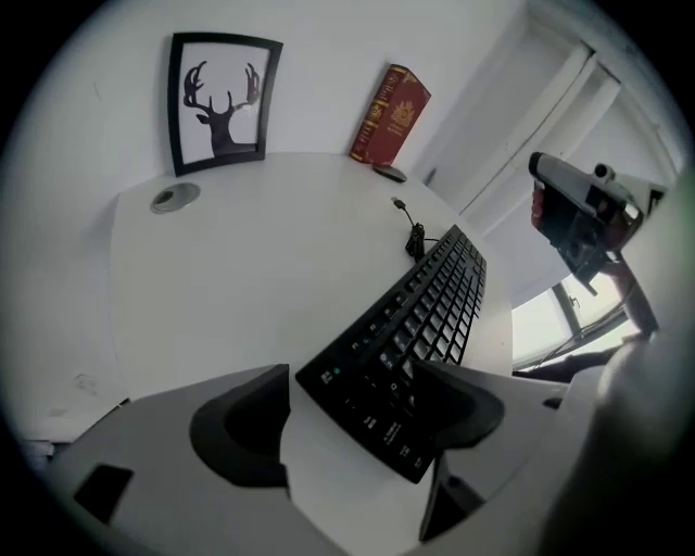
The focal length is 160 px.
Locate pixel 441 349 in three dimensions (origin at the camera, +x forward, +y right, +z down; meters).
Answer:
(0.123, 0.078, 0.058)

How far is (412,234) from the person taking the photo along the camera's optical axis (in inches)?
9.69

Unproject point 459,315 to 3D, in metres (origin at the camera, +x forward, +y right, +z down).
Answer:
(0.147, 0.112, 0.035)

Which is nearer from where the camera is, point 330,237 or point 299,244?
point 299,244

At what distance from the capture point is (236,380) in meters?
0.051

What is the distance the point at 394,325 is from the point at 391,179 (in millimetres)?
428

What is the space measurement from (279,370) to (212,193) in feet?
0.746

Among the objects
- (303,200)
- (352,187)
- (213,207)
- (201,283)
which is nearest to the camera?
(201,283)

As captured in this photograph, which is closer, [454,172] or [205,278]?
[205,278]

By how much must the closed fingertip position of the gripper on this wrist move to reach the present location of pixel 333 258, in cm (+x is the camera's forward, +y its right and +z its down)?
(6.2, -2.4, -7.7)

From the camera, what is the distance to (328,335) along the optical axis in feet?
0.418

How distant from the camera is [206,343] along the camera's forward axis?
0.089 m

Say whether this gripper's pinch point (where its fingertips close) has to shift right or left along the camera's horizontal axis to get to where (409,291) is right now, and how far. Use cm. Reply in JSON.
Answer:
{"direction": "right", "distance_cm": 4.6}

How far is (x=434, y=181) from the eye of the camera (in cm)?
92.7

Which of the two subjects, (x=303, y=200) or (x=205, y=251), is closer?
(x=205, y=251)

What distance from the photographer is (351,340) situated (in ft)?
0.356

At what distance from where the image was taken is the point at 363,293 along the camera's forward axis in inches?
6.36

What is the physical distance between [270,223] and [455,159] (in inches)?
45.93

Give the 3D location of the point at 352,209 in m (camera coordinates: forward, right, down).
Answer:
(0.239, 0.005, -0.111)

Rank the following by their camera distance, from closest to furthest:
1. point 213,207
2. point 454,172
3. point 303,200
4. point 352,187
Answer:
1. point 213,207
2. point 303,200
3. point 352,187
4. point 454,172

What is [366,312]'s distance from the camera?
13.7 centimetres

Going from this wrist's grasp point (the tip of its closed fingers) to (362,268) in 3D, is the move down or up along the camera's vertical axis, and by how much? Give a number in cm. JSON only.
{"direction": "up", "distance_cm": 6.7}

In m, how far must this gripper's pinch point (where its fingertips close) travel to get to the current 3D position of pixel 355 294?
0.063

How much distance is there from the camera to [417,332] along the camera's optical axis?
125 mm

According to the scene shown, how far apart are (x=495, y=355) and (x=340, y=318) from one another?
0.254 meters

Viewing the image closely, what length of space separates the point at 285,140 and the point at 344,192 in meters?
0.180
